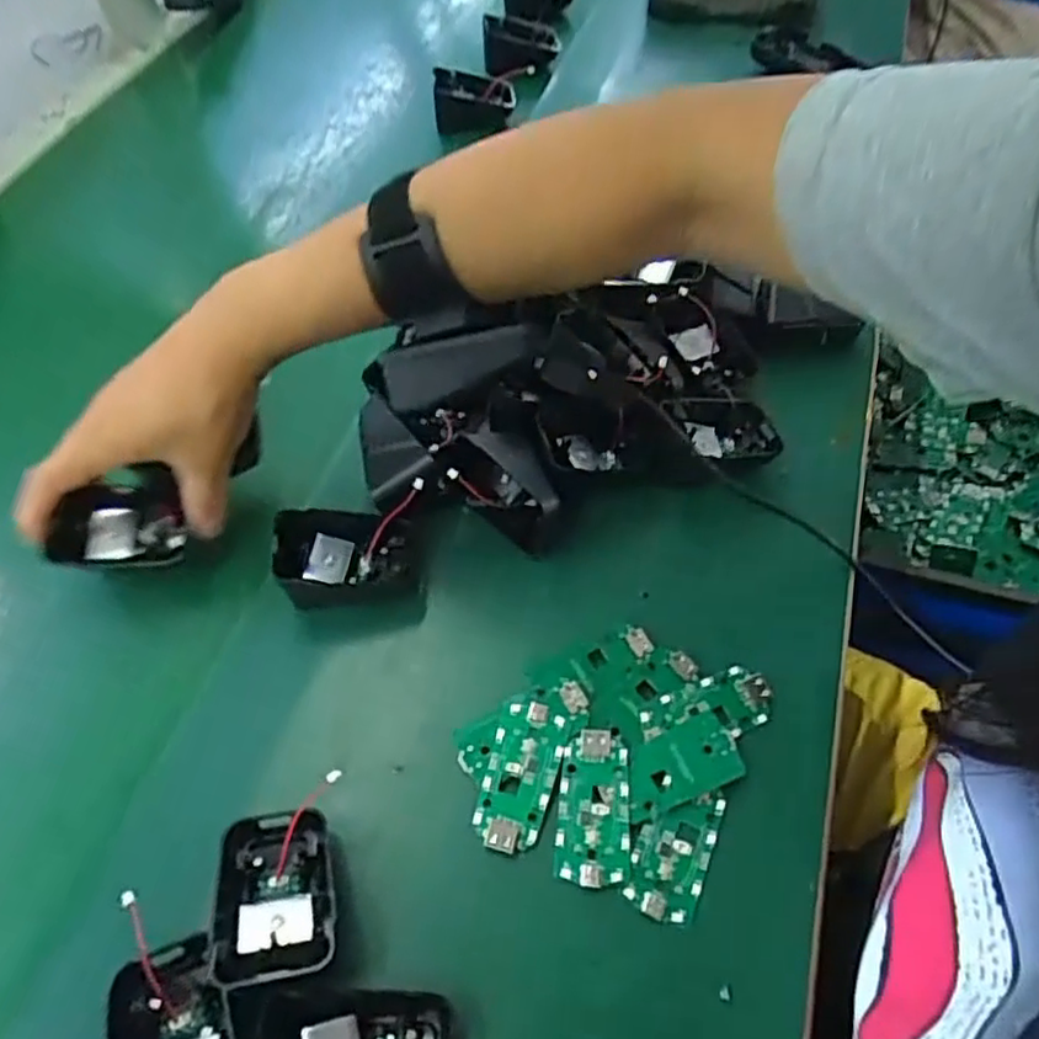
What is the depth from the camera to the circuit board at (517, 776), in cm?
36.4
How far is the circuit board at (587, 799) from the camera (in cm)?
35.5
